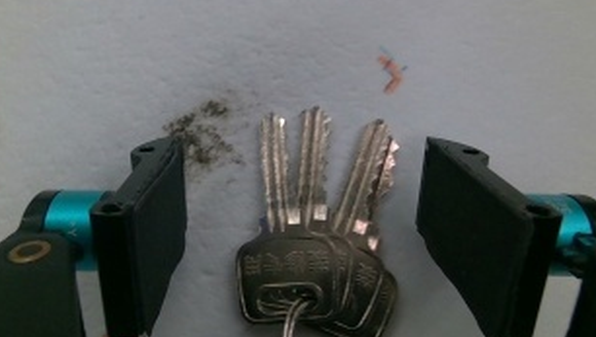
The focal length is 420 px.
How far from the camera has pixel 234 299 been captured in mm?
106

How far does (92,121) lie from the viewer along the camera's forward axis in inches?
4.36

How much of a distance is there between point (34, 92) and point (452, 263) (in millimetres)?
113

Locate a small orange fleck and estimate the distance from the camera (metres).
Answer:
(394,78), 0.119 metres

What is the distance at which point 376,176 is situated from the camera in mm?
113

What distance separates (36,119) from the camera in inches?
4.31

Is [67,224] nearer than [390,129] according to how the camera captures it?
Yes

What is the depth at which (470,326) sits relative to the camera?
11.0cm

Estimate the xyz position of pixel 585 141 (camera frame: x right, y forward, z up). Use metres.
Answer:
(0.078, 0.121, 0.008)

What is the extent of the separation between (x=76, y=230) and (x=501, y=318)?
7.2 centimetres

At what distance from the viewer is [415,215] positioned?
0.11 meters

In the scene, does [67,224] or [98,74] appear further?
[98,74]

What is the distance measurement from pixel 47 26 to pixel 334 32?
3.26 inches

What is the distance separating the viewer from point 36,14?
0.376 ft

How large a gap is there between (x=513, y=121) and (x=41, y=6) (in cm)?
13.8

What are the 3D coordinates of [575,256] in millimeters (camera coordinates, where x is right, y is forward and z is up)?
(47, 77, -15)

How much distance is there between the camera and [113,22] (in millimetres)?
116

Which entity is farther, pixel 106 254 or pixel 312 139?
pixel 312 139
